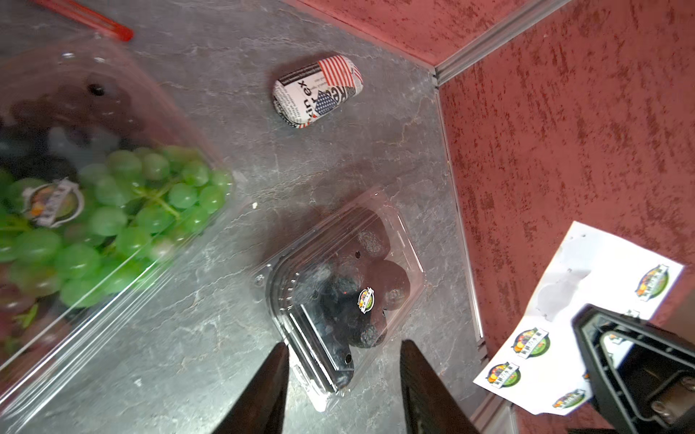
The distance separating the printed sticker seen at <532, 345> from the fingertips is 5.0 inches.
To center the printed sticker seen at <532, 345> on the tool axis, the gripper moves 4.5 inches right and 1.8 inches down.
